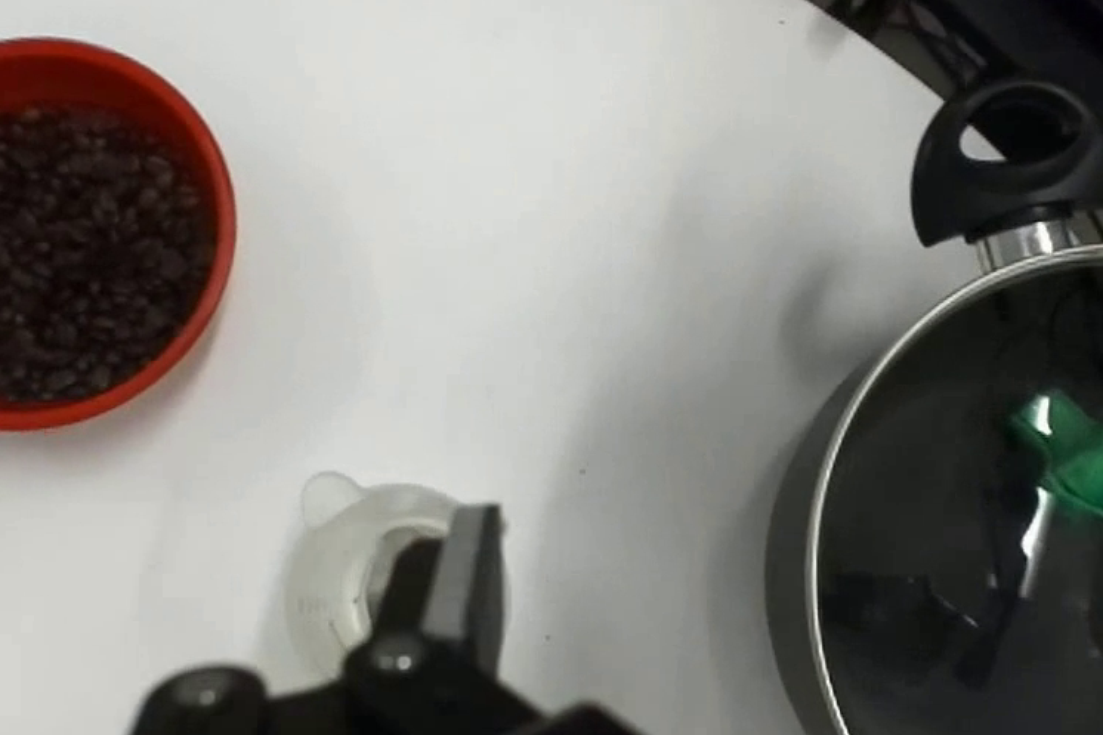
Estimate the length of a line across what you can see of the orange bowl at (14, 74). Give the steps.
Actual size: about 16.1 cm
Edges: (26, 39), (26, 429)
Apparent size = 429 - 39 = 390 px
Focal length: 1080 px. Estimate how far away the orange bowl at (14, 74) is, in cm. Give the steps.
Distance from the camera = focal length * actual size / apparent size = 1080 * 16.1 / 390 = 44.6 cm
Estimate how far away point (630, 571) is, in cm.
47.8
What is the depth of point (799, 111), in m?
0.515
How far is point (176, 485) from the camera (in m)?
0.475
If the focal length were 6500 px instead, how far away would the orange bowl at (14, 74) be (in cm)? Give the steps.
Distance from the camera = focal length * actual size / apparent size = 6500 * 16.1 / 390 = 268.3 cm
